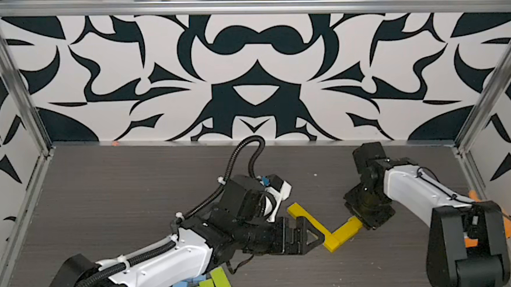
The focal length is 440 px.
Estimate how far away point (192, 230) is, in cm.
65.6
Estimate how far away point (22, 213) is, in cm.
114.9
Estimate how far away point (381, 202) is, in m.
0.888
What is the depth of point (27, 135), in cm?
120.3
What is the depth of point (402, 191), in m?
0.751
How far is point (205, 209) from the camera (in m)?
0.723
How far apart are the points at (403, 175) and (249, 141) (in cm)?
28.1
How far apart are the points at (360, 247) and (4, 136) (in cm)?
90.2
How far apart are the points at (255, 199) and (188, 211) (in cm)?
11.0
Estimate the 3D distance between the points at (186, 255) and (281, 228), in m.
0.221
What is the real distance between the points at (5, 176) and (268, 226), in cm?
70.2
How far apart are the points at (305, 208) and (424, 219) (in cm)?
39.5
